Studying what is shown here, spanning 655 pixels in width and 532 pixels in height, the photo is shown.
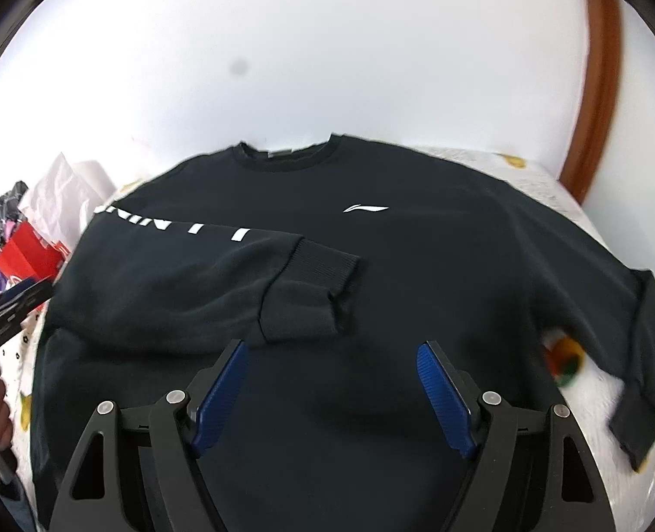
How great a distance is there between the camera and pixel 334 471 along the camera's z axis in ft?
0.384

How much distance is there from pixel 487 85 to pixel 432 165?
203 millimetres

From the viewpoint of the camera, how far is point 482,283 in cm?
18.2

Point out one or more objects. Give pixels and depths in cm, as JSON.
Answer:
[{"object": "bed", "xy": [536, 173], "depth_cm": 32.5}, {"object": "black sweatshirt", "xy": [415, 260], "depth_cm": 21.5}]

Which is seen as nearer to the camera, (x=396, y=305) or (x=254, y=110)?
(x=396, y=305)

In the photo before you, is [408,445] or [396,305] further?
[396,305]

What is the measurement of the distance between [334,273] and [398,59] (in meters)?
0.343

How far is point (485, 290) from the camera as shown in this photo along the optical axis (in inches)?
7.01

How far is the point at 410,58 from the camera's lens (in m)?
0.298

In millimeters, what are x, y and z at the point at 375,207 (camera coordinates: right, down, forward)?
(49, -60, 267)

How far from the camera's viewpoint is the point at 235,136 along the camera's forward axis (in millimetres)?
409

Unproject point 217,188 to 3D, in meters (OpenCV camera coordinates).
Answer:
(-0.147, -0.105, 0.328)

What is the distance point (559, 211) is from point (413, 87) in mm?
284

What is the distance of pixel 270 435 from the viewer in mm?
135

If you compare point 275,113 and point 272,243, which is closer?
point 272,243

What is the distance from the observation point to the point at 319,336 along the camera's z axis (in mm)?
182

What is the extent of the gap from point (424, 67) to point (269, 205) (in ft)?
1.044

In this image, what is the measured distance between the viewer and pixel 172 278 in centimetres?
22.3
